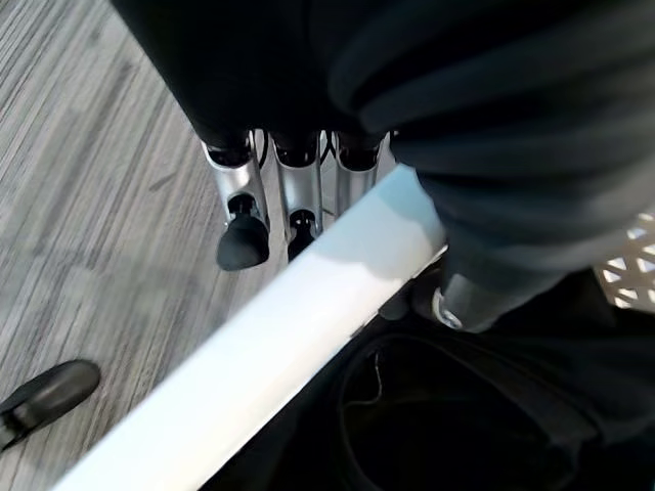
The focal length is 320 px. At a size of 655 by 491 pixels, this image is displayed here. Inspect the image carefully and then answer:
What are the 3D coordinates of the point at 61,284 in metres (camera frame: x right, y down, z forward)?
(-0.429, 0.032, 0.505)

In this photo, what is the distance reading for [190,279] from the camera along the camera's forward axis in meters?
0.583

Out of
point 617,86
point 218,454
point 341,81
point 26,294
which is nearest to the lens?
point 617,86

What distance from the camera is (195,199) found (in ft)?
1.966

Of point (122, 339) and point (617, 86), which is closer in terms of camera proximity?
point (617, 86)

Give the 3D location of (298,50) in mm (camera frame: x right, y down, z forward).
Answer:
(-7, -43, 64)

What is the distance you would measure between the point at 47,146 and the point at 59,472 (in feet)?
1.687

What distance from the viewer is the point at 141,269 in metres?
0.551

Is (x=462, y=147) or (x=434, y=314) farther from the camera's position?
(x=434, y=314)

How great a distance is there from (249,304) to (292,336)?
0.053 ft

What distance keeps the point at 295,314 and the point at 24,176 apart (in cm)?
64.6

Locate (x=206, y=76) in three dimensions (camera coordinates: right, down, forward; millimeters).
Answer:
(-29, -42, 72)

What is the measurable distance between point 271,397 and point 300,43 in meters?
0.093

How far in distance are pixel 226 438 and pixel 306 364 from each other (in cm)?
3.1

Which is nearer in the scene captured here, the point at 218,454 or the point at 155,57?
the point at 155,57

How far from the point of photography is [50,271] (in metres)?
0.500

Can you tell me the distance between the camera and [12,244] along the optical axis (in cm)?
48.4

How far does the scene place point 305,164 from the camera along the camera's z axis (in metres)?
0.130

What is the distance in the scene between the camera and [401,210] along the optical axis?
0.098 m

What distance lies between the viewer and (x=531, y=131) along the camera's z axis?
0.049 m

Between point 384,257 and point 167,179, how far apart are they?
597 mm

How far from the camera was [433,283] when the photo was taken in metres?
0.105

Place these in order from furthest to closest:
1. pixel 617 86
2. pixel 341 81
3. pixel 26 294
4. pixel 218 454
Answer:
pixel 26 294 → pixel 218 454 → pixel 341 81 → pixel 617 86
